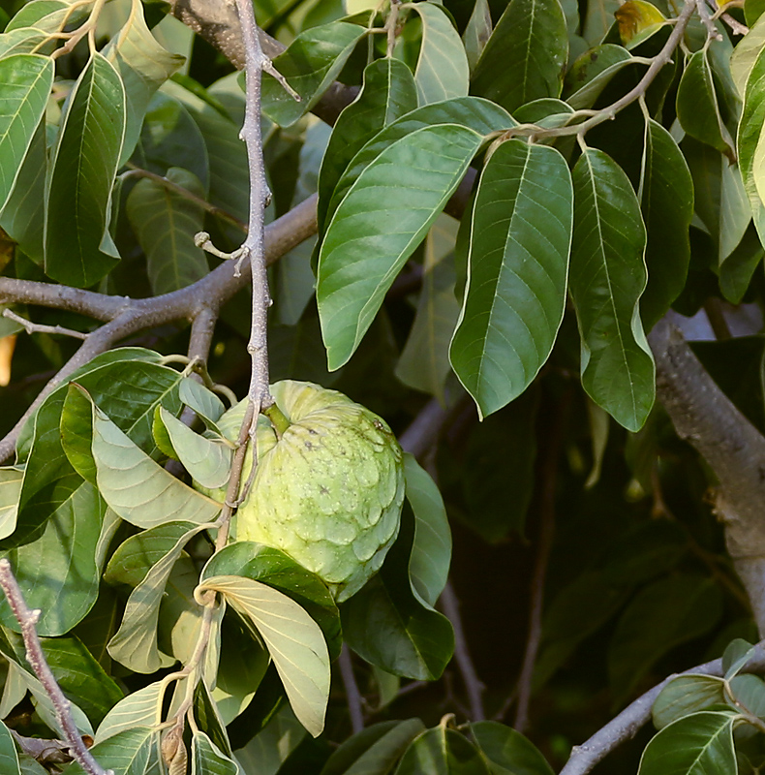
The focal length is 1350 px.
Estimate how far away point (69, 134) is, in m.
0.690
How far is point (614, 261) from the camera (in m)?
0.654
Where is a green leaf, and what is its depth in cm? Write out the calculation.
Position in the image: (610, 290)
Endpoints: (596, 150), (626, 427)
Apparent span = sqrt((626 - 596)^2 + (427 - 150)^2) = 279 px
True span ≈ 13.5 cm
Distance = focal length * true span / apparent span = 1350 * 13.5 / 279 = 65.3 cm
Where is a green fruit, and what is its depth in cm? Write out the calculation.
Position in the image: (322, 484)
Endpoints: (288, 380), (357, 589)
Apparent span = sqrt((357 - 288)^2 + (589 - 380)^2) = 220 px
True span ≈ 9.8 cm
Distance = focal length * true span / apparent span = 1350 * 9.8 / 220 = 60.1 cm
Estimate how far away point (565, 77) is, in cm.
74.6
